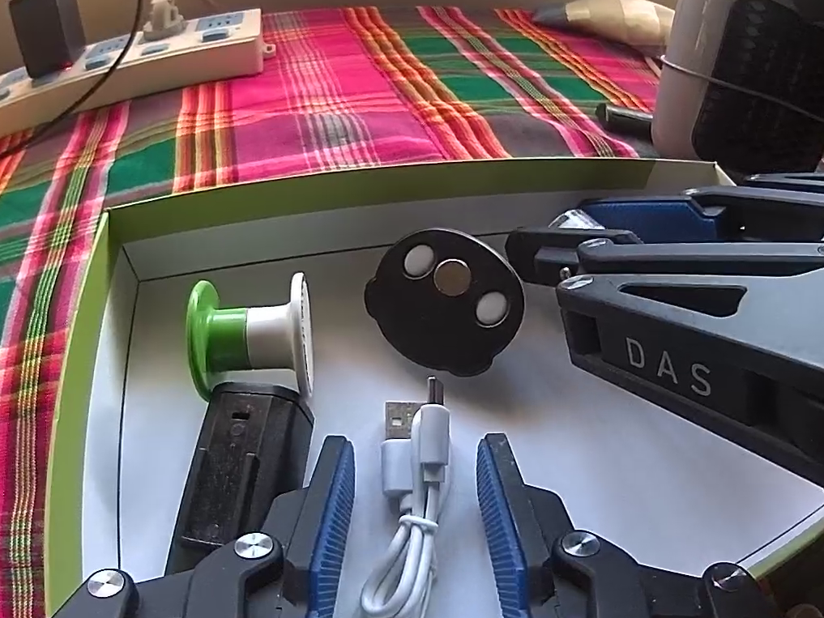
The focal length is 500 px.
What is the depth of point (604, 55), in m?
0.357
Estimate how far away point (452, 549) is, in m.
0.117
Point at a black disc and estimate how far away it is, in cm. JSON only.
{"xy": [442, 296], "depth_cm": 14.2}
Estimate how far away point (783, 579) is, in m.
0.110
